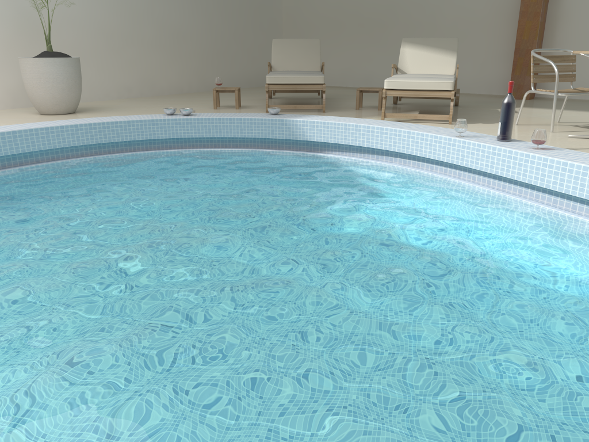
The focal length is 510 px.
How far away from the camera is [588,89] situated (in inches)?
193

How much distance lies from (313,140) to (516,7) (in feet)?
15.4

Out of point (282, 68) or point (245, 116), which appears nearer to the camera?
point (245, 116)

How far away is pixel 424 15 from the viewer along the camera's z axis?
27.9 ft

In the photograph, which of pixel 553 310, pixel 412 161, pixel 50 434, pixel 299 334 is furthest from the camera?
pixel 412 161

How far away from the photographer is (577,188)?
3.16m

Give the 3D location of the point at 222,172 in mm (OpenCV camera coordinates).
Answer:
(-616, -410, 4352)

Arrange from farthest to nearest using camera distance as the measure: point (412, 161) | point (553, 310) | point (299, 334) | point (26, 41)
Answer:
point (26, 41) → point (412, 161) → point (553, 310) → point (299, 334)

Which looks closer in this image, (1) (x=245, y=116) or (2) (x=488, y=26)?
(1) (x=245, y=116)

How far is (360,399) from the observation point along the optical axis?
1558 mm

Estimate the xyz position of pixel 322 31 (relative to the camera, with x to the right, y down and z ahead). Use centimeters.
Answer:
(54, -363, 980)

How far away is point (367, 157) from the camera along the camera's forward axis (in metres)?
4.89

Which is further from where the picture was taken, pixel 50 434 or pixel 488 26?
pixel 488 26

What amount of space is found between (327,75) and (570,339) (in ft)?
28.7

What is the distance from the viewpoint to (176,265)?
252 cm

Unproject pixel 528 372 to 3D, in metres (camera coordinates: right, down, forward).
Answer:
(0.77, 0.50, 1.69)

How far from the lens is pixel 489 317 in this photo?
2028 mm

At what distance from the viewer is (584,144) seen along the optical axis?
13.7 ft

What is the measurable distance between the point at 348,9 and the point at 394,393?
352 inches

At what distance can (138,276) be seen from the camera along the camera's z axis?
2.40 meters

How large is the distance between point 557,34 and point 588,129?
127 inches

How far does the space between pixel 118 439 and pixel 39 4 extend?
686 centimetres

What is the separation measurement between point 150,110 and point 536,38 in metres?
5.47
